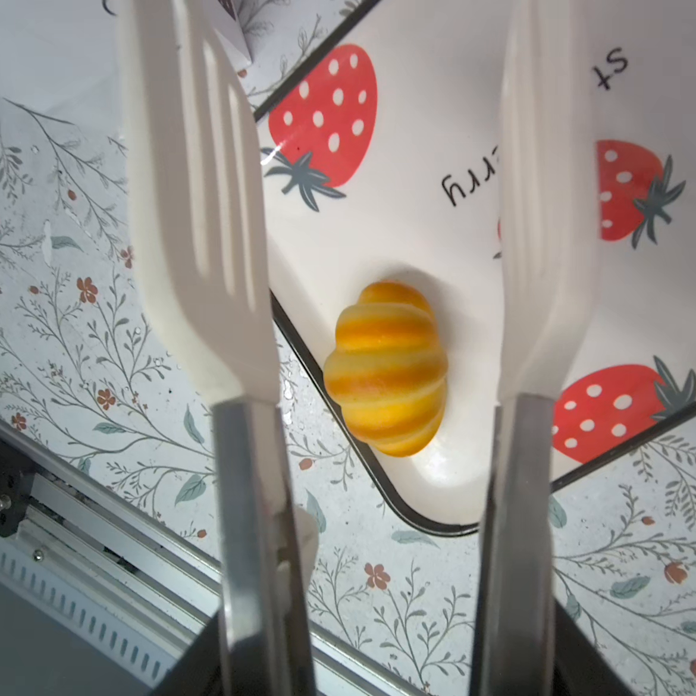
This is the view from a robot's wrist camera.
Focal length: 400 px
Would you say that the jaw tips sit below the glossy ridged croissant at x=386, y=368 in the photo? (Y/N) Y
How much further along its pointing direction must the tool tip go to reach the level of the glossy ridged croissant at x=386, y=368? Approximately 110 millimeters
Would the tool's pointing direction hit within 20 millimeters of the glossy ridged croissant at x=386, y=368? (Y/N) Y
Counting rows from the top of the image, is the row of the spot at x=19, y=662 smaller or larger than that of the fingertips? Larger
